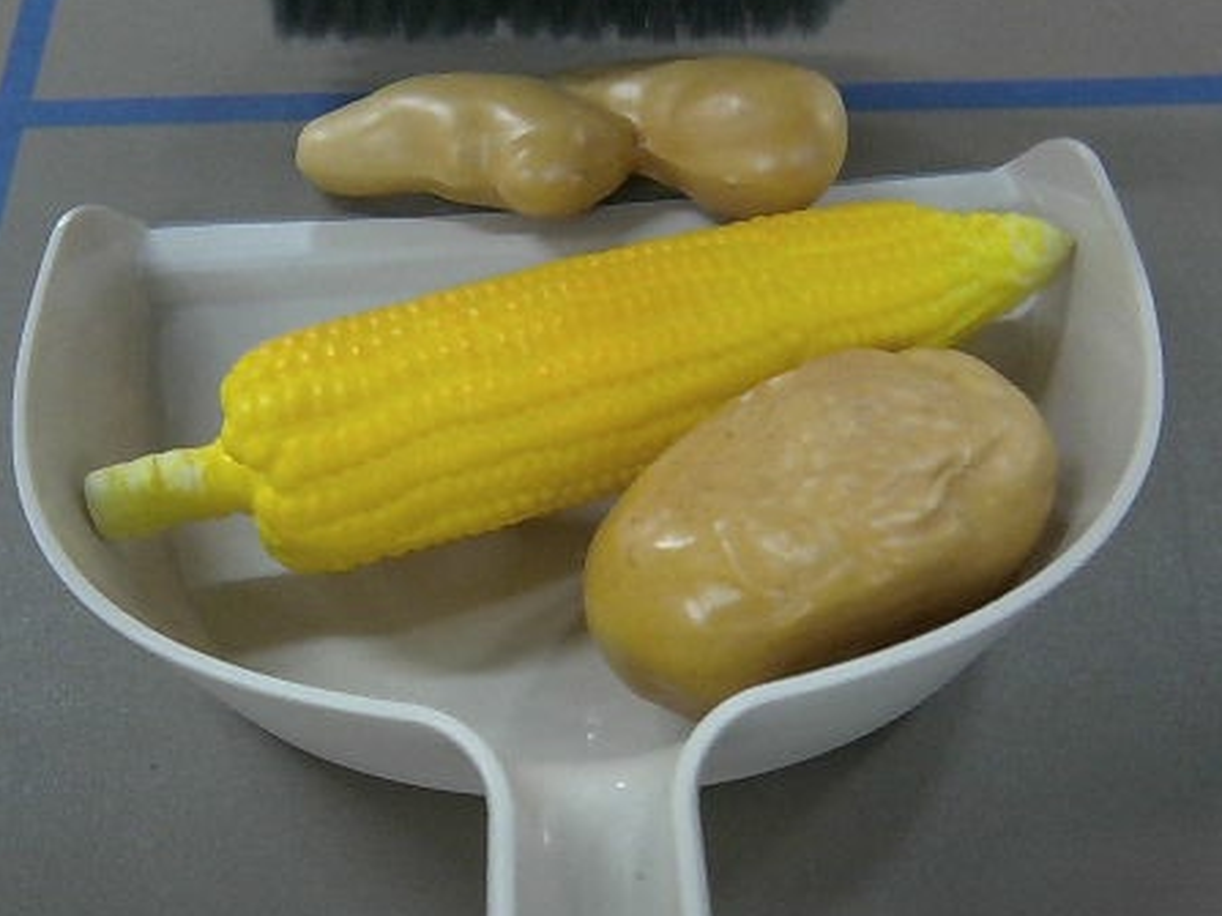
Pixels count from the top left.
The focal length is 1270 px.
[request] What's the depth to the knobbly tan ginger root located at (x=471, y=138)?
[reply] The camera is 29.3 cm from the knobbly tan ginger root located at (x=471, y=138).
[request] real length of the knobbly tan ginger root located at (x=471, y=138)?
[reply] around 8.2 cm
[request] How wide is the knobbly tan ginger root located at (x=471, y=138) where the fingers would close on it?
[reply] 3.1 cm wide.
